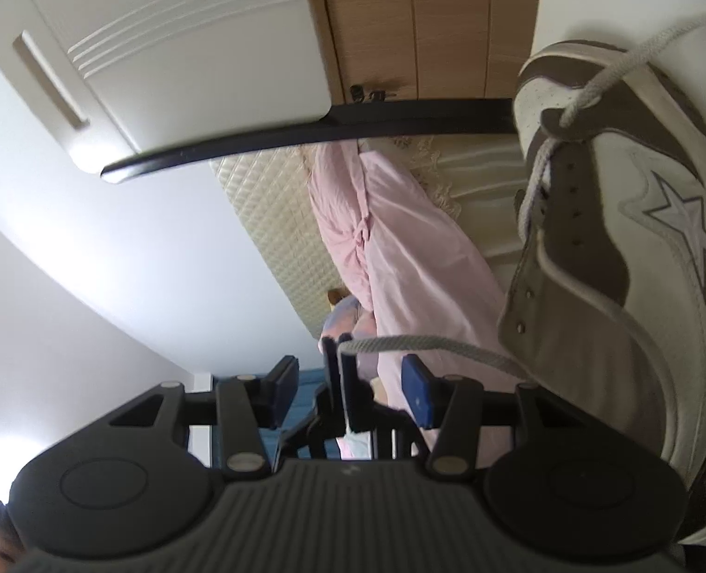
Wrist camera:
> Depth estimate for pixel (515, 125), please. Measure in millimetres. Leave out the unit.
287
> Depth estimate for the brown-and-white leather sneaker seen at (636, 259), please. Measure in millimetres. Leave out the unit.
77
> Depth estimate for pixel (235, 149), please. Measure in millimetres. Leave out the unit.
326
> Depth estimate for pixel (216, 223), please. Measure in millimetres. Leave out the unit.
1444
> Depth estimate for pixel (592, 188), please. Measure in millimetres. Leave out the unit.
98
